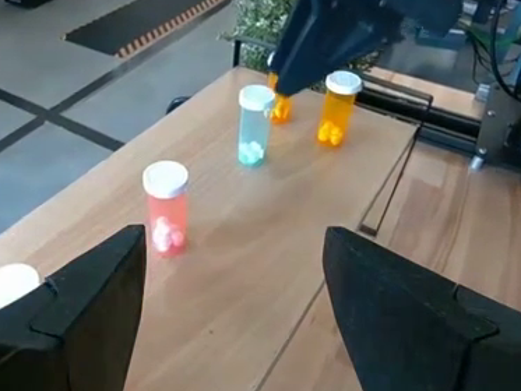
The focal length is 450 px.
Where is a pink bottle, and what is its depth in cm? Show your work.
Pixel: (166, 172)
Edges: (148, 208), (186, 208)
Size in pixels = 186 - 148 = 38 px
Actual size ≈ 2.3 cm
Distance = focal length · actual size / size in pixels = 450 · 2.3 / 38 = 27.2 cm
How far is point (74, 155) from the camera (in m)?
1.923
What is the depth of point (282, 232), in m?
0.316
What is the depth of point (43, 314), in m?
0.063
